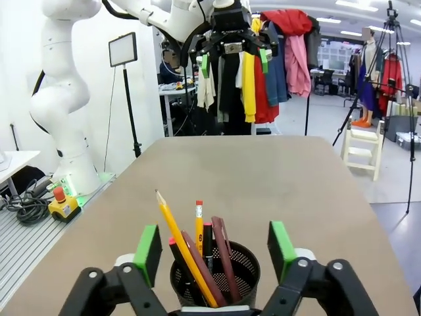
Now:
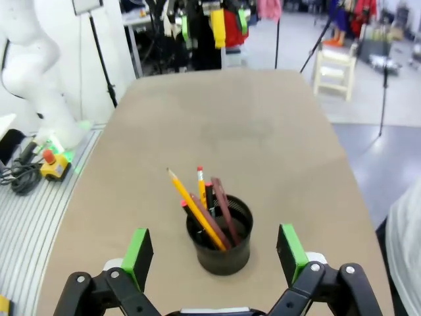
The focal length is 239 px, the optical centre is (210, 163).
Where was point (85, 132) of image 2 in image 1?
[103, 183]
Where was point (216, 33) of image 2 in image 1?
[247, 108]
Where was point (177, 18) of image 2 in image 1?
[199, 58]
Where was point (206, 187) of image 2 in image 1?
[205, 227]
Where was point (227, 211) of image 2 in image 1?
[229, 262]
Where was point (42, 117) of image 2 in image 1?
[61, 155]
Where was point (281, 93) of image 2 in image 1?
[307, 157]
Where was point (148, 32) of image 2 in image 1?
[183, 106]
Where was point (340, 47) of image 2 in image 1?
[368, 127]
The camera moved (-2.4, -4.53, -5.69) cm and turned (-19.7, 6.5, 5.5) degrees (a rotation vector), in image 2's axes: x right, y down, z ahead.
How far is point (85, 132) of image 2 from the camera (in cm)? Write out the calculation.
In image 1: (103, 183)
Lens distortion: too large to triangulate
Estimated depth ≈ 82.2 cm
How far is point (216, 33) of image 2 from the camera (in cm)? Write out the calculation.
In image 1: (247, 108)
Lens distortion: too large to triangulate
Estimated depth ≈ 150.2 cm
